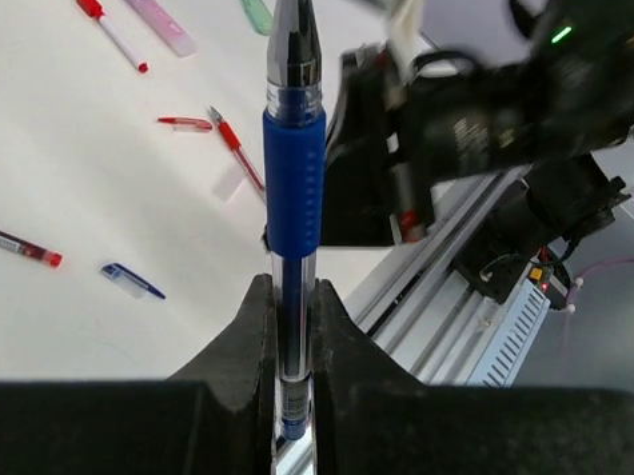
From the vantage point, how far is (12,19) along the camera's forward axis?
1.528 feet

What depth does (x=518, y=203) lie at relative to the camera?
571 mm

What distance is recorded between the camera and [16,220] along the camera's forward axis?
38.0cm

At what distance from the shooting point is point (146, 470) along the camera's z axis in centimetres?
3.5

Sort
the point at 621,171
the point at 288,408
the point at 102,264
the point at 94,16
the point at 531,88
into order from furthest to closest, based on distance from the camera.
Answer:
the point at 94,16 → the point at 621,171 → the point at 102,264 → the point at 531,88 → the point at 288,408

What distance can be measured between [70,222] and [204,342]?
0.459ft

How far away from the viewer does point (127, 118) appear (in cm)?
46.9

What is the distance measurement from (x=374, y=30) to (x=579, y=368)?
0.507m

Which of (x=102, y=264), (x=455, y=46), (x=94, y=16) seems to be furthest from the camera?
(x=455, y=46)

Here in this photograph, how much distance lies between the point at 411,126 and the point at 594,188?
31.1cm

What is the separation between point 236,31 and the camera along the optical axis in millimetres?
596

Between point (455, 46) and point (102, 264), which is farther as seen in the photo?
point (455, 46)

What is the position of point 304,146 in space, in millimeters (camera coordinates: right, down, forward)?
(-2, -15, 87)

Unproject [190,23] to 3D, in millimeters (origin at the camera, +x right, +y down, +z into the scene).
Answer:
(-141, -238, 568)

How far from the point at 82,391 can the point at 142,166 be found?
445 mm

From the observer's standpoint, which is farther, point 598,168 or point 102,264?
point 598,168

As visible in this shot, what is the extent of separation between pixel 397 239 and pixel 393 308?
0.222 m

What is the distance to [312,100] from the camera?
8.2 cm

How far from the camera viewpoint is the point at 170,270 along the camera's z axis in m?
0.416

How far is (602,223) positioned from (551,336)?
0.467 feet

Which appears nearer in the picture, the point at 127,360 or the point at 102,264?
the point at 127,360

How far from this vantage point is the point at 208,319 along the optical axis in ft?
1.348

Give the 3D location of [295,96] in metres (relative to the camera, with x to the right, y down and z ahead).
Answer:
(-0.003, -0.022, 0.081)
